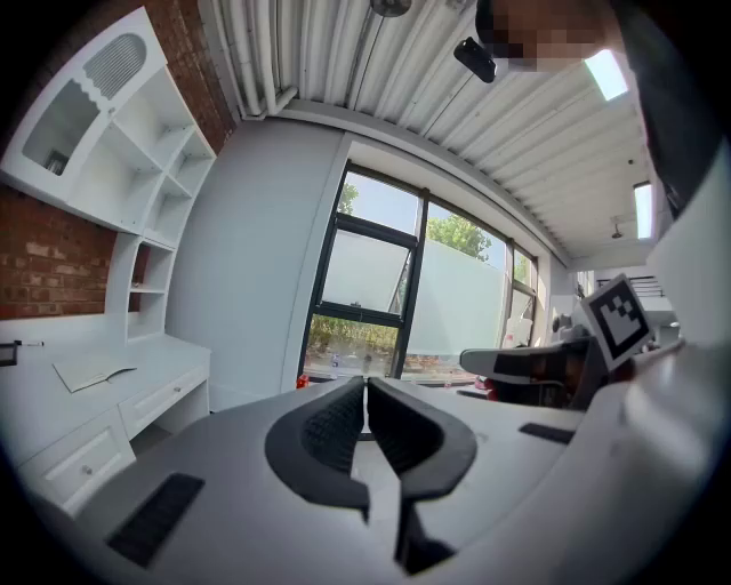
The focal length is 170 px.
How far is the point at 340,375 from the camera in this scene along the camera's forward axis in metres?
1.57

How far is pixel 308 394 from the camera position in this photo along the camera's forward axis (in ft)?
0.27

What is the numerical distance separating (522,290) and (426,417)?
345.7 cm

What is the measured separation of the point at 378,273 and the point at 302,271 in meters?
0.79

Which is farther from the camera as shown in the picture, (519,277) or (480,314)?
(519,277)

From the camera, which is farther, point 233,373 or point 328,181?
point 328,181

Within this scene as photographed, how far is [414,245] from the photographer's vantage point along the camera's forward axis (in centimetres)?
173.0

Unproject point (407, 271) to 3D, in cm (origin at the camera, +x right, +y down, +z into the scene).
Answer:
(44.7, -23.1, 178.3)

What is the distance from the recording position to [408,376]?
5.833 feet

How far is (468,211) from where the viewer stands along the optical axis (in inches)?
79.14

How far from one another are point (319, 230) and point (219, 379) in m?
1.38

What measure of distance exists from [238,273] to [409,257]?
5.172 ft

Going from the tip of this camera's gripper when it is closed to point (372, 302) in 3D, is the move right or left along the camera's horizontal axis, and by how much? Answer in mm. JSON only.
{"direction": "right", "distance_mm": 72}

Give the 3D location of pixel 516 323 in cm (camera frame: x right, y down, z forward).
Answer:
(165.1, 33.5, 150.7)

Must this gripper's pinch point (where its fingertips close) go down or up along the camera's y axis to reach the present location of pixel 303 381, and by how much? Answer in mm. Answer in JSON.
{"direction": "down", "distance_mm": 621}

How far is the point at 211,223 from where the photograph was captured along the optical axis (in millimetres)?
1017

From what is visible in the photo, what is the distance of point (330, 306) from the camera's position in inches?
59.64

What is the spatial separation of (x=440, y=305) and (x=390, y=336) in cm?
70.7

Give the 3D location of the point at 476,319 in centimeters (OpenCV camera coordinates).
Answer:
(149.4, 35.0, 205.6)

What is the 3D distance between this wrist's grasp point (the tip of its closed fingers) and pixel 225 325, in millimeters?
1384

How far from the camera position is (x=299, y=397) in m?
0.08

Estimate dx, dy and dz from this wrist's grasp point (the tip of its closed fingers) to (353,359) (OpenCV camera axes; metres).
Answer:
(-0.117, 0.588, 1.497)

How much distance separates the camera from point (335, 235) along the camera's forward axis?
157.2cm

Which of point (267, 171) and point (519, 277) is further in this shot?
point (519, 277)

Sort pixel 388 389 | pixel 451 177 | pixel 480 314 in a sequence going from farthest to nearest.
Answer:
1. pixel 480 314
2. pixel 451 177
3. pixel 388 389

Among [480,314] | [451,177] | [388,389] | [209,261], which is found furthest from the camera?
[480,314]

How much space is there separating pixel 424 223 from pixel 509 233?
65.34 inches
